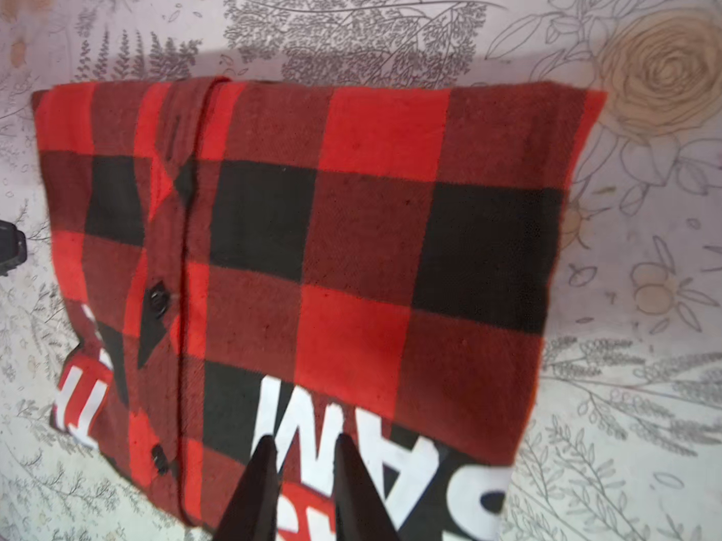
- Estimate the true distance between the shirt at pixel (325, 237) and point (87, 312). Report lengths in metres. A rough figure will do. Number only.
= 0.15
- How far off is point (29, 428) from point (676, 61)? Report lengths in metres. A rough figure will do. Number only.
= 0.46
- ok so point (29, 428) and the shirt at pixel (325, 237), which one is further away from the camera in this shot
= point (29, 428)
